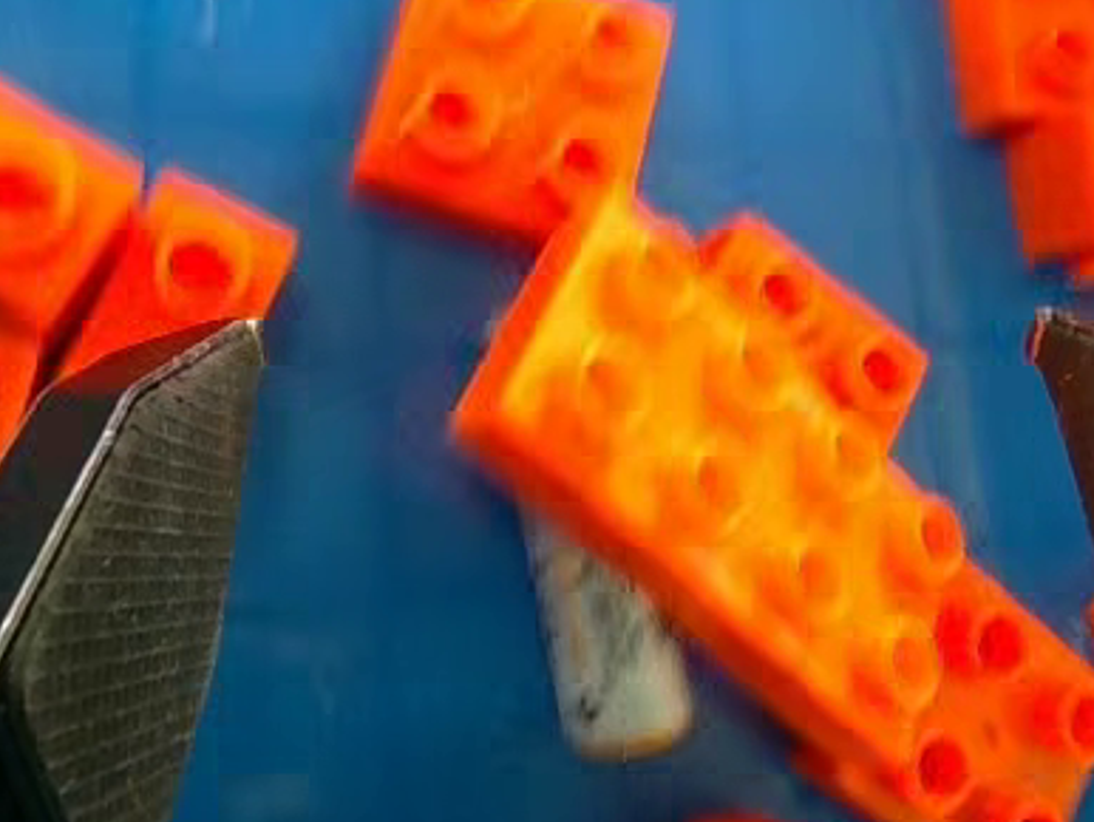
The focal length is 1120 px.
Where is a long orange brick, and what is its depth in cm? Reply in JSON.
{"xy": [803, 548], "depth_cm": 12.2}
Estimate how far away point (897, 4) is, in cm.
17.6
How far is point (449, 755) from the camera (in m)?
0.129
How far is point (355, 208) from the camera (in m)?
0.137
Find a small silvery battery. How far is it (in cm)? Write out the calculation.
Position in the image: (596, 650)
Edge pixels: (548, 645), (662, 623)
Apparent size = √((662 - 548)² + (645 - 623)²) = 116 px
Actual size ≈ 1.3 cm
Depth = focal length × actual size / apparent size = 1120 × 1.3 / 116 = 12.6 cm
